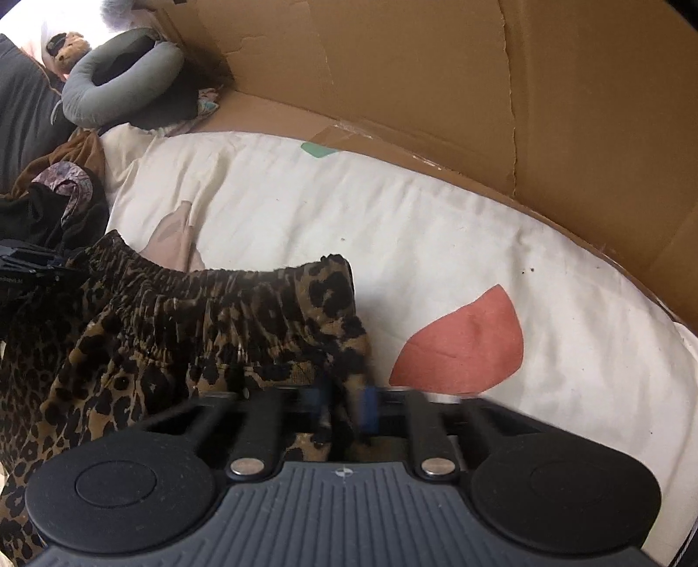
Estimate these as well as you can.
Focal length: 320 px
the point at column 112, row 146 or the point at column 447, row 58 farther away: the point at column 112, row 146
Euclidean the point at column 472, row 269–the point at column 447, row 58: 14 centimetres
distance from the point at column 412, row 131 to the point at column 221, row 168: 19 centimetres
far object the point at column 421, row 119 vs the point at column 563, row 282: the point at column 421, row 119
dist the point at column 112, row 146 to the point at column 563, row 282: 60 centimetres
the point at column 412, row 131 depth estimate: 26 centimetres
